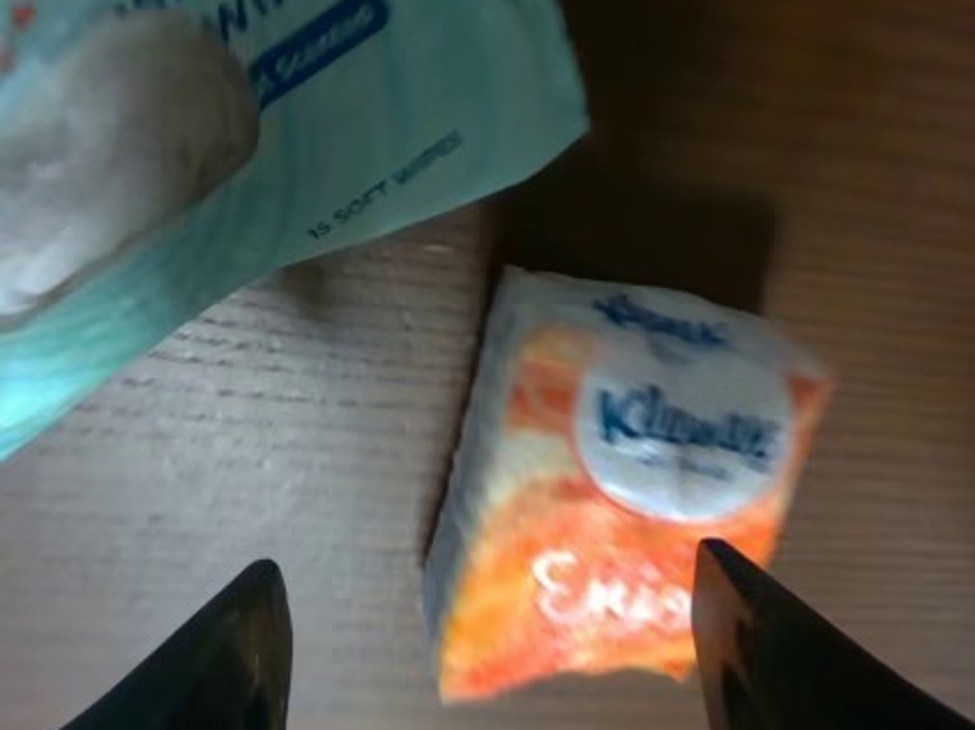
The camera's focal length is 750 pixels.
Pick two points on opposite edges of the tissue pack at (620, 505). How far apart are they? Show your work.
True size: about 6.4 cm
Edge pixels: (578, 673), (674, 291)
Apparent size = sqrt((674 - 578)^2 + (673 - 291)^2) = 394 px
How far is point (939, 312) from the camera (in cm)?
15.1
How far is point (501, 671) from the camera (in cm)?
12.2
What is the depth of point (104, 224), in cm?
8.2
